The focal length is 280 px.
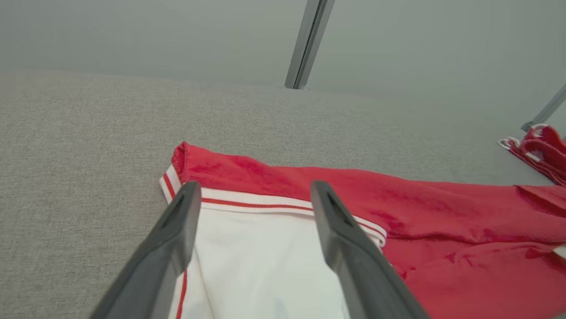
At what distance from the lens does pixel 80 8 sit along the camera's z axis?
0.53 metres

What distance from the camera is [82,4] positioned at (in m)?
0.52

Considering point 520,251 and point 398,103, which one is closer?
point 520,251

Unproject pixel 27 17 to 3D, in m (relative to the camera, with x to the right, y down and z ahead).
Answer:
(-0.510, -0.287, 0.506)

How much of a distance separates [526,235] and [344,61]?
24.60 inches

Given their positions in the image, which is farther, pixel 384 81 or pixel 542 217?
pixel 384 81

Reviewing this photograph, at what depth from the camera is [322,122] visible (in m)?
0.37

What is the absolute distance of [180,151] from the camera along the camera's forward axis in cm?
22.6

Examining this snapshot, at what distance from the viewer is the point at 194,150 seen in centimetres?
22.3

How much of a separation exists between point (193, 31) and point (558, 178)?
71.1cm

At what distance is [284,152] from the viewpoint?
300 millimetres

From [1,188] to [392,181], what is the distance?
0.33 metres

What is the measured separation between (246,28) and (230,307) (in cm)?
63.1

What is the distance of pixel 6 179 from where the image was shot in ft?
0.64

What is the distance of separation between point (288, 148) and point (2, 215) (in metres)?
0.25

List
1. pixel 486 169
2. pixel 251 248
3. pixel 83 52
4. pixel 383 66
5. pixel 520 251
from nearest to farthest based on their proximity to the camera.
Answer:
pixel 251 248
pixel 520 251
pixel 486 169
pixel 83 52
pixel 383 66

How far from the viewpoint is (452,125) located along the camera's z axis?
47.9 centimetres

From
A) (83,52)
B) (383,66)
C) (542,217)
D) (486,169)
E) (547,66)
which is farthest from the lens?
(547,66)

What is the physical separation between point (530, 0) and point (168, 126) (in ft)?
3.39

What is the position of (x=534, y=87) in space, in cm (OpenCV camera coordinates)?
(88.7, -25.3, 101.2)

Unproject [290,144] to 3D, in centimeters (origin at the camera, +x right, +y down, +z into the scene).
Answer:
(0.8, -1.7, 31.3)

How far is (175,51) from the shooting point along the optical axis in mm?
634

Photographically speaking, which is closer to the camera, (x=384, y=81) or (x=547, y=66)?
(x=384, y=81)
